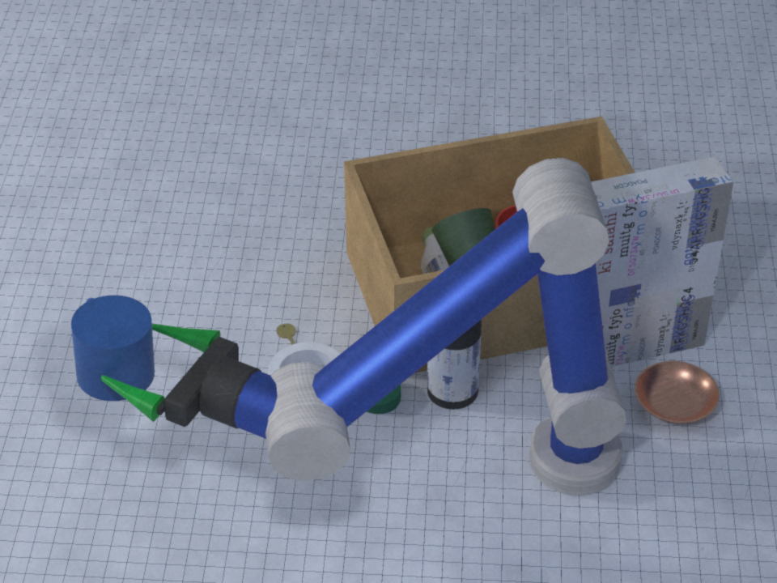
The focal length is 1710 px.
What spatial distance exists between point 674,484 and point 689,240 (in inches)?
12.27

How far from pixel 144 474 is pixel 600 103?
1011mm

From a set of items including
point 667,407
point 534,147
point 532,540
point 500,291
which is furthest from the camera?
point 534,147

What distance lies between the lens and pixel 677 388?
2278mm

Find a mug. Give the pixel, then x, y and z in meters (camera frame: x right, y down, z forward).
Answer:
[112,345], at (-0.306, 0.060, 1.895)

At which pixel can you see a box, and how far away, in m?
(660,257), 2.192 m

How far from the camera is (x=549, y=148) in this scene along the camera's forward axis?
7.992 feet

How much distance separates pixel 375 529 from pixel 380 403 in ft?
0.637

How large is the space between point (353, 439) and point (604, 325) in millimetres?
363

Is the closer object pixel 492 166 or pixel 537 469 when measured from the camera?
pixel 537 469

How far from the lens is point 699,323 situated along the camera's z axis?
7.564 feet

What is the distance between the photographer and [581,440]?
208.8 cm

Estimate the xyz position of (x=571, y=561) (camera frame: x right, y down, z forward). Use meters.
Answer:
(0.223, 0.329, 2.075)

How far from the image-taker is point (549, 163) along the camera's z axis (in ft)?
6.207

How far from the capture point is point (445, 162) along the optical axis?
2.401 meters

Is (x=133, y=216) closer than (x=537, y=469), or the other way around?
(x=537, y=469)

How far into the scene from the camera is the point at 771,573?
2061 mm

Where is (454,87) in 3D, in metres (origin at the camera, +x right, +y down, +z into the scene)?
(0.107, -0.332, 2.769)

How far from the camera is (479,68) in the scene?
2.805 metres
